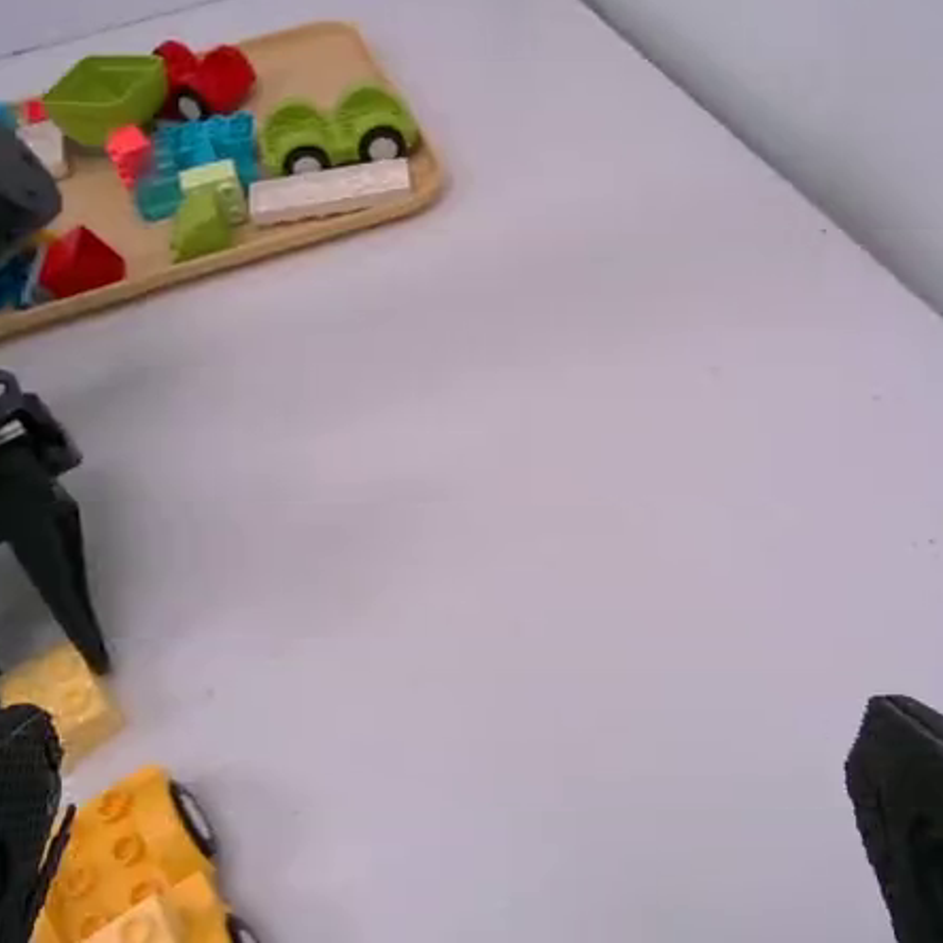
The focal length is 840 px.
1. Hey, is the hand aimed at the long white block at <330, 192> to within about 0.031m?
No
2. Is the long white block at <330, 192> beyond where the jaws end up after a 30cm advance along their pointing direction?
Yes
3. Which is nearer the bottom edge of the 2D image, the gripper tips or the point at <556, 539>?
The gripper tips
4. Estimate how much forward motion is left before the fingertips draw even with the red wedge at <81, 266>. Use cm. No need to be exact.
38
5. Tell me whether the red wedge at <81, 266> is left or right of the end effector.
left
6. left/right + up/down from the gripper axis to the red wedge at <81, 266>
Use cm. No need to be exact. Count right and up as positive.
-21, -4
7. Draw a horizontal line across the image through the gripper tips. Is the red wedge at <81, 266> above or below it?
Above
